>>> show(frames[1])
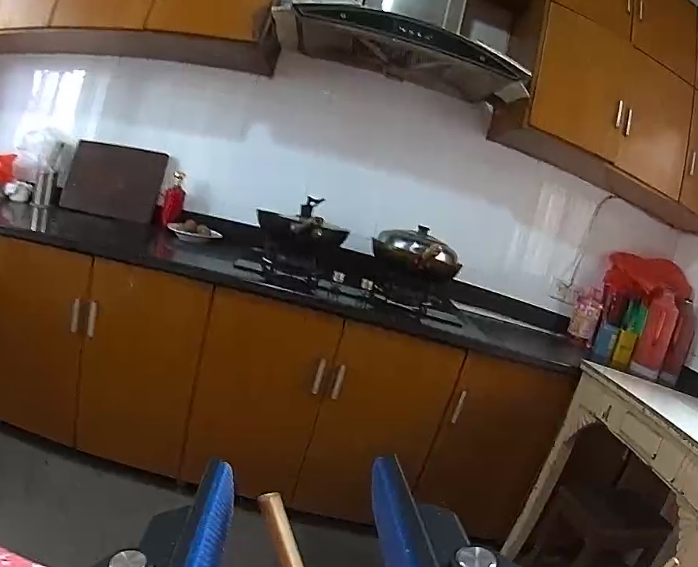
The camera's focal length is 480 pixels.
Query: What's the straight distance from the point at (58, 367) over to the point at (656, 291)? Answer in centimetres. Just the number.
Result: 224
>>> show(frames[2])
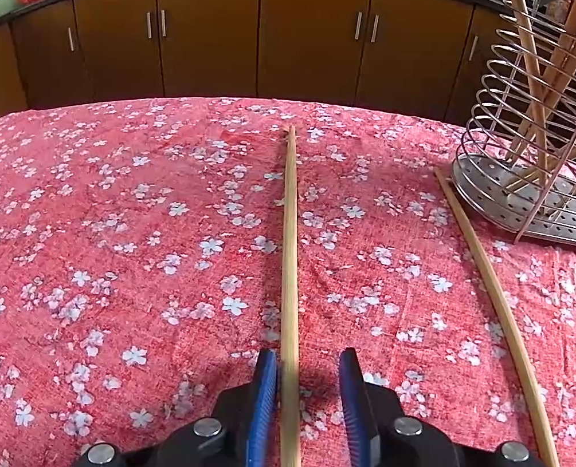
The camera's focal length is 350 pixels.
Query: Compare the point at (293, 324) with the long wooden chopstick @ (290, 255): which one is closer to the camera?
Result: point at (293, 324)
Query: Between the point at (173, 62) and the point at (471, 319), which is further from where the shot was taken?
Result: point at (173, 62)
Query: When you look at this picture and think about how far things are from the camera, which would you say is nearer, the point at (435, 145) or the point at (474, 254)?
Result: point at (474, 254)
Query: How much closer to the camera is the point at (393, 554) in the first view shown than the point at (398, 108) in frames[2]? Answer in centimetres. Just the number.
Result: 121
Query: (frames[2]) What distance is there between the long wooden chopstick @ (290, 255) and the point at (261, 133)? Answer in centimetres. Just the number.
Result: 12
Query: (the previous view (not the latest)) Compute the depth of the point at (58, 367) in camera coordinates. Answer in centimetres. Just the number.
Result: 129
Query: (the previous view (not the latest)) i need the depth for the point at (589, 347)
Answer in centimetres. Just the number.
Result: 187
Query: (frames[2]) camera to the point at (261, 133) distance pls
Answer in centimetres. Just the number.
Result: 25
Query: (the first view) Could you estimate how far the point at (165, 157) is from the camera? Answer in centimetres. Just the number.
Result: 174
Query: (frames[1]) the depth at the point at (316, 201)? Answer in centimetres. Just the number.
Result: 151
